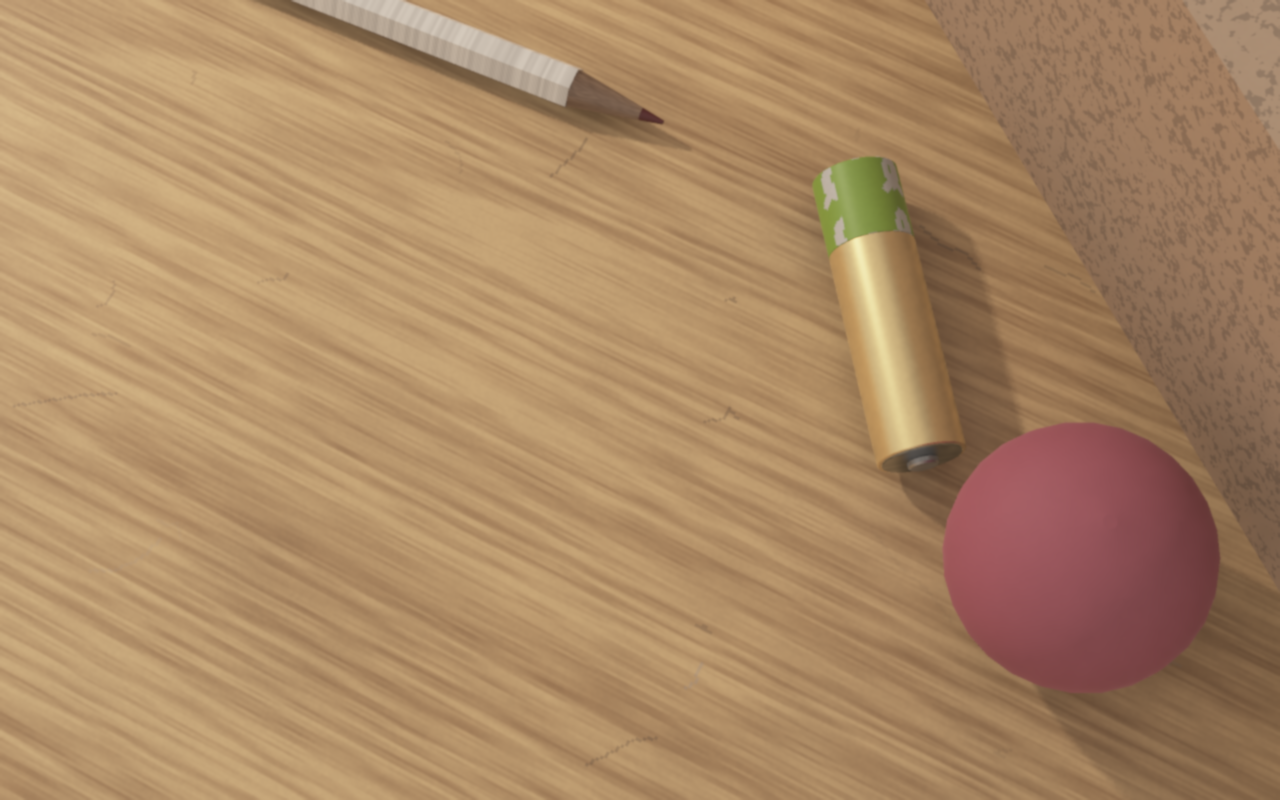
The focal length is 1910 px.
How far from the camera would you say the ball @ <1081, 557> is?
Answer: about 26.2 cm
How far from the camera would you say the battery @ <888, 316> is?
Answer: about 30.0 cm
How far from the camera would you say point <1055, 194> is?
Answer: about 31.7 cm
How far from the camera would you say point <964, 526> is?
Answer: about 27.5 cm
